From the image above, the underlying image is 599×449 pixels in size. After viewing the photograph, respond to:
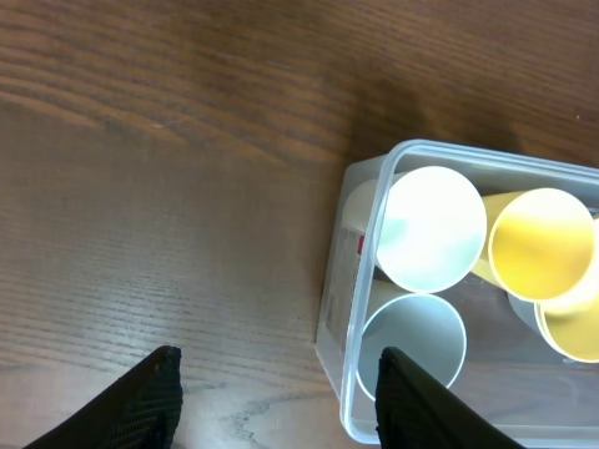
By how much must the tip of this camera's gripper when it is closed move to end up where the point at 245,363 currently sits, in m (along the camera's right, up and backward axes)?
(-0.037, -0.079, -0.232)

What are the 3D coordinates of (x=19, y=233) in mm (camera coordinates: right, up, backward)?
(-199, -7, -274)

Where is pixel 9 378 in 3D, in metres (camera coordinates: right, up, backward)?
(-0.215, -0.114, -0.283)

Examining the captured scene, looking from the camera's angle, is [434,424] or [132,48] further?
[132,48]

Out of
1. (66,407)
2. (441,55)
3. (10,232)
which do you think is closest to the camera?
(10,232)

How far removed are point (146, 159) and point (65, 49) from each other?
0.091 m

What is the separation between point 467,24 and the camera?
33.8 centimetres

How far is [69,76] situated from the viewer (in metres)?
0.270

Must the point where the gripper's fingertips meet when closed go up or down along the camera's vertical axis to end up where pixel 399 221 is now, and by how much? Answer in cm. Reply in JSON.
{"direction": "up", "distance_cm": 3.6}

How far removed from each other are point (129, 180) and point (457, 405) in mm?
274

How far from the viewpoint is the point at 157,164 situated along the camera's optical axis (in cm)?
29.2

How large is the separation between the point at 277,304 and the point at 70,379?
0.168 metres

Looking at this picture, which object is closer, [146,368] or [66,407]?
[146,368]

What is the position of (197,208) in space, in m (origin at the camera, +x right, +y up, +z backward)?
(-0.077, 0.012, -0.303)

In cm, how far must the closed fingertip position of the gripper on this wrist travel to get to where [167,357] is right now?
2.4

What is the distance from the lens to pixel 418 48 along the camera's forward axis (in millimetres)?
330

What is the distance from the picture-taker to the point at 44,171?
0.896 ft

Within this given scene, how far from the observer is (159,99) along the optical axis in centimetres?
28.7

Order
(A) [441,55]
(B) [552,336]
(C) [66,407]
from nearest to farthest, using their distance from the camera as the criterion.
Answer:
(C) [66,407]
(A) [441,55]
(B) [552,336]

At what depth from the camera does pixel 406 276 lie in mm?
258

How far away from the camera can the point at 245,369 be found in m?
0.328

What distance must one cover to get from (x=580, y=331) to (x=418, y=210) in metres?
0.220

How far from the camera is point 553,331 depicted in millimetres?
367

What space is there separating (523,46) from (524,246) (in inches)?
6.92

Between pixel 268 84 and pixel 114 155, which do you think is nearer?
pixel 114 155

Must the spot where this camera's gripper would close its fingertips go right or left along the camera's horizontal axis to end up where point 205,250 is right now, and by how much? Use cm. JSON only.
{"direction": "left", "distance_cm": 6.6}

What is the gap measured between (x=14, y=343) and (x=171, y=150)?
0.183m
